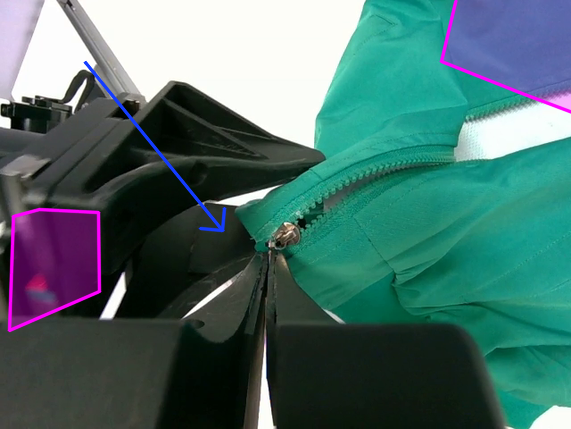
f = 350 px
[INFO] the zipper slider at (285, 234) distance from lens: 15.3 cm
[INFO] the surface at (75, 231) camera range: 8.9 cm
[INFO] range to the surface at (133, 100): 14.8 cm
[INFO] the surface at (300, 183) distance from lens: 15.5 cm
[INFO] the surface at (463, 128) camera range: 28.8 cm
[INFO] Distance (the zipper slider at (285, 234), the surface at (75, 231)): 8.4 cm
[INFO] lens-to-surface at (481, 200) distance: 21.4 cm
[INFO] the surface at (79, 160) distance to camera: 9.6 cm
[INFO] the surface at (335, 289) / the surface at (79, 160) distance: 13.6 cm
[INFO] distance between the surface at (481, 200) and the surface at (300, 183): 12.8 cm
